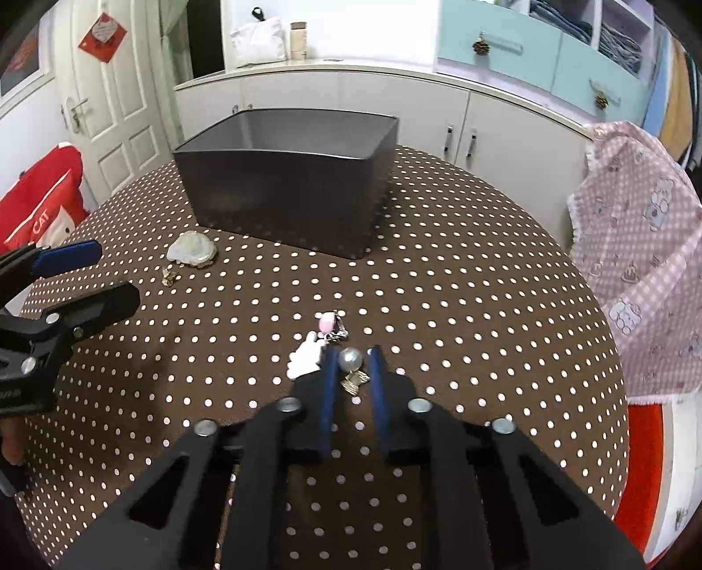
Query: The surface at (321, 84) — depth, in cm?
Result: 66.9 cm
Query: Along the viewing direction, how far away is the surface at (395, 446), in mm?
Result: 63 mm
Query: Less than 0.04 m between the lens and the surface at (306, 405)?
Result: no
